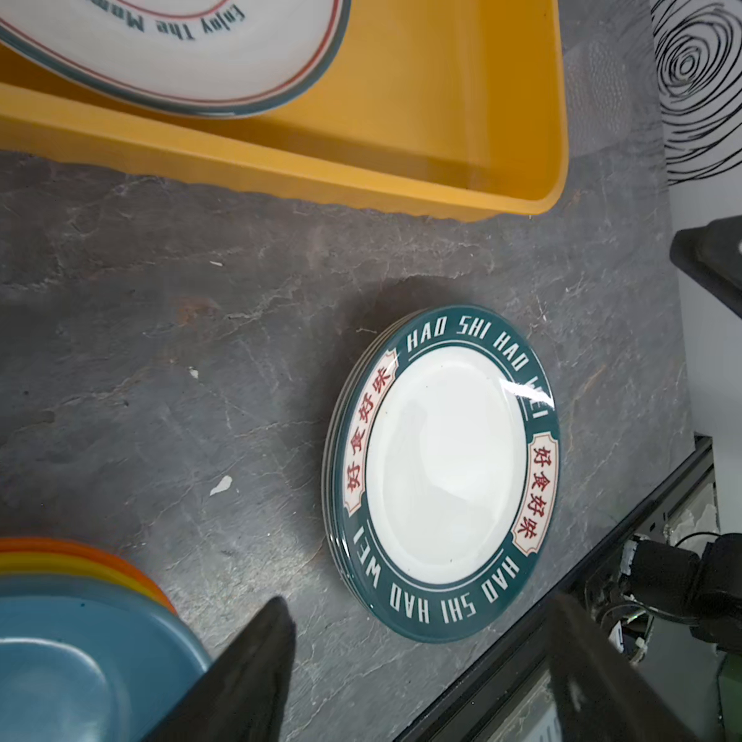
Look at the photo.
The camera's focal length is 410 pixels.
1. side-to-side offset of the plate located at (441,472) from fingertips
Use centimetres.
1.7 right
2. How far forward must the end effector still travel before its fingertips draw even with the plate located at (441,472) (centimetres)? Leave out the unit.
16.8
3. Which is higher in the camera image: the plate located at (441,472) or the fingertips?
the plate located at (441,472)
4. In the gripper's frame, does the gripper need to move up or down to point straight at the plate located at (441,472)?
down
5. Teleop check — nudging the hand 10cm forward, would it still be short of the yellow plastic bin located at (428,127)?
yep
